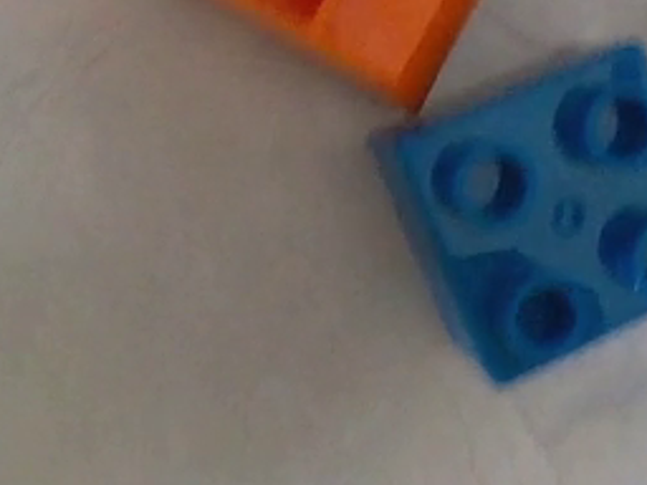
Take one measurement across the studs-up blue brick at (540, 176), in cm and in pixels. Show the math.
Real size ~ 3.1 cm
Edges: (503, 87), (606, 332)
Size in the image = sqrt((606 - 503)**2 + (332 - 87)**2) = 266 px
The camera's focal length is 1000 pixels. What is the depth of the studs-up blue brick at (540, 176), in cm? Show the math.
Depth = focal length * real size / size in the image = 1000 * 3.1 / 266 = 11.7 cm
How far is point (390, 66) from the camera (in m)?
0.11
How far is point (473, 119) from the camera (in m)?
0.11
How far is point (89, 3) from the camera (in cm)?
11.6
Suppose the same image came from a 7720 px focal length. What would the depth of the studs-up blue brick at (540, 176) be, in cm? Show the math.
Depth = focal length * real size / size in the image = 7720 * 3.1 / 266 = 90.0 cm
